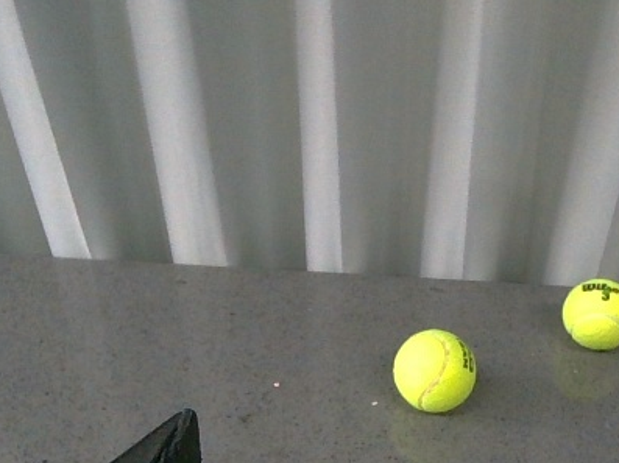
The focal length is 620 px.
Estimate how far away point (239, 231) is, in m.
0.71
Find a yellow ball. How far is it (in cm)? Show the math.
Pixel: (599, 309)
Edge pixels: (600, 279), (600, 349)
Size in the image = 349 - 279 = 70 px
Real size ≈ 6.7 cm
Depth = focal length * real size / size in the image = 620 * 6.7 / 70 = 59.3 cm
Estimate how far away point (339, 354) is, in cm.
57.8
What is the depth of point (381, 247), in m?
0.72
